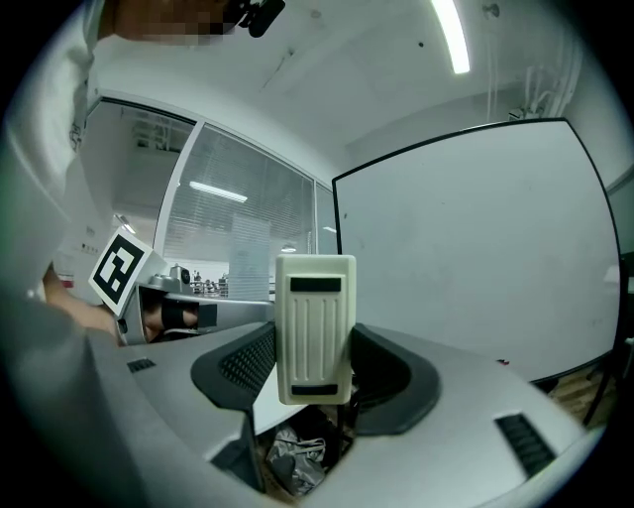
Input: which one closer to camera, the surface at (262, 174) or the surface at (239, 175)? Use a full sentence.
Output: Between the surface at (262, 174) and the surface at (239, 175), the one more in the foreground is the surface at (239, 175).
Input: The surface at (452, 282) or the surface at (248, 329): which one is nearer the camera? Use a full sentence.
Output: Of the surface at (452, 282) and the surface at (248, 329), the lower depth value goes to the surface at (248, 329).
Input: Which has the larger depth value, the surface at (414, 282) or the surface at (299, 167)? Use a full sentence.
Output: Seen from the camera, of the surface at (414, 282) and the surface at (299, 167) the further one is the surface at (299, 167).
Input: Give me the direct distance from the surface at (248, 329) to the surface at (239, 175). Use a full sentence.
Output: The segment joining the surface at (248, 329) and the surface at (239, 175) has a length of 124.2 cm.
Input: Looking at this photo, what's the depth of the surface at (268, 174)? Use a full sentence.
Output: Seen from the camera, the surface at (268, 174) lies at a depth of 120.2 cm.
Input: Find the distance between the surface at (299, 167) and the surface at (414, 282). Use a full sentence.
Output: The distance from the surface at (299, 167) to the surface at (414, 282) is 155.5 cm.
